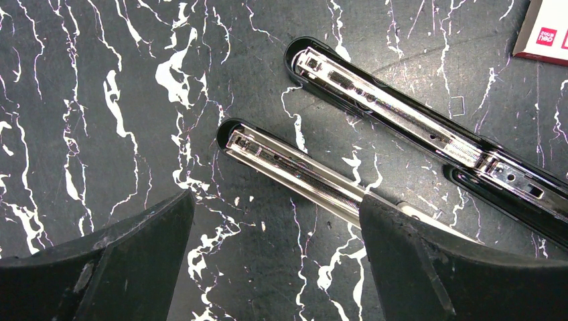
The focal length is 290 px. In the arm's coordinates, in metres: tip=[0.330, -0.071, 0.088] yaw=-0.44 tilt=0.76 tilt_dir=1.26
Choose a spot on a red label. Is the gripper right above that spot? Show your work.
Red label: pixel (547, 35)
Going straight down, the gripper lands at: (283, 180)
Error right in the image ~ 0.161 m
Error up in the image ~ 0.093 m
Image right, in the arm's axes = (cos(yaw), sin(yaw)) = (cos(-0.44), sin(-0.44)) = (0.905, -0.426)
Image up, in the arm's axes = (-sin(yaw), cos(yaw)) = (0.426, 0.905)
Move = error right * image right + error up * image up = 0.161 * (0.905, -0.426) + 0.093 * (0.426, 0.905) = (0.185, 0.016) m
Target = tip + move = (0.330, -0.071) + (0.185, 0.016) = (0.515, -0.055) m
Length of the move = sqrt(0.185**2 + 0.016**2) = 0.186 m
Lined up (within 0.02 m)? 0.186 >= 0.02, so no
